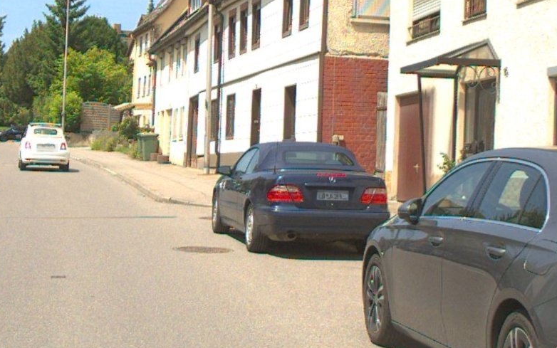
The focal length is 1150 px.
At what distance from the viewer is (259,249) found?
14457 millimetres

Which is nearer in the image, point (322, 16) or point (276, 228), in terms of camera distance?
point (276, 228)

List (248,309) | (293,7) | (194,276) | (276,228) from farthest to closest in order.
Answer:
(293,7) → (276,228) → (194,276) → (248,309)

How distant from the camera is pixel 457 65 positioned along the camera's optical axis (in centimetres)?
2034

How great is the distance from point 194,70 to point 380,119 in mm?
16415

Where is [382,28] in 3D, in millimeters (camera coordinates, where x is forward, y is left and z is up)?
(25129, -2231, 2989)

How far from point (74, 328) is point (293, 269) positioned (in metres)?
4.38

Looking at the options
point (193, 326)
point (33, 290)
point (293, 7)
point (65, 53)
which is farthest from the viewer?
point (65, 53)

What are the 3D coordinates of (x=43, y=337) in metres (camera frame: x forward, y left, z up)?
(8.20, 1.69, -1.13)

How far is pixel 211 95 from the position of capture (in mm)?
35981

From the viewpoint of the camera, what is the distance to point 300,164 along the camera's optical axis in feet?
47.9

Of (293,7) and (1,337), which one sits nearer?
(1,337)

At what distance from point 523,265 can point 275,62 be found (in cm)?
2279

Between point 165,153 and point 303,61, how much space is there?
62.0 ft

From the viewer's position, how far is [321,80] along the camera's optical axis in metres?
24.7

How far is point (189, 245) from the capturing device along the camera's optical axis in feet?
49.1

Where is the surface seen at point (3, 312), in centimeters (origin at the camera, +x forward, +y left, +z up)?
(926, 224, -108)

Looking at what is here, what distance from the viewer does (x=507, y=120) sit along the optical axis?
59.7 ft

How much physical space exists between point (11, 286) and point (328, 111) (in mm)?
14519

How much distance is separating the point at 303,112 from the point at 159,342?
710 inches

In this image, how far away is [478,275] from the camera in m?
6.85

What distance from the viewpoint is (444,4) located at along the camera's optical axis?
2118 centimetres

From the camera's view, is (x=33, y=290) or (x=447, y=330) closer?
(x=447, y=330)
